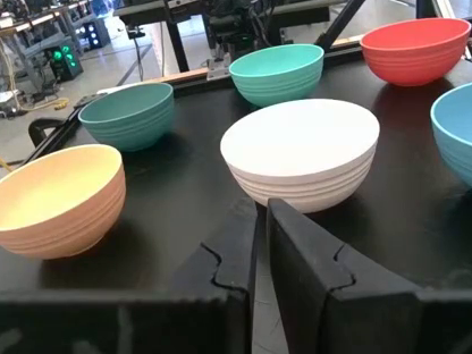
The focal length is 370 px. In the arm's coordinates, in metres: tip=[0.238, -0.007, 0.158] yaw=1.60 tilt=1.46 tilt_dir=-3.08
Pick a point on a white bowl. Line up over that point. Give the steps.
White bowl: pixel (302, 150)
Where the gripper would land: below the image
Offset right in the image ≈ 0.045 m
Offset up in the image ≈ 0.278 m
Image right, in the arm's axes = (cos(yaw), sin(yaw)) = (cos(1.60), sin(1.60)) = (-0.029, 1.000)
Image up, in the arm's axes = (-sin(yaw), cos(yaw)) = (-1.000, -0.029)
Move = offset right * image right + offset up * image up = 0.045 * (-0.029, 1.000) + 0.278 * (-1.000, -0.029) = (-0.279, 0.037) m
Goal = tip + move = (0.238, -0.007) + (-0.279, 0.037) = (-0.041, 0.030) m
Length of the move = sqrt((-0.279)^2 + 0.037^2) = 0.281 m
Lined up already (within 0.02 m)? 0.281 >= 0.02, so no
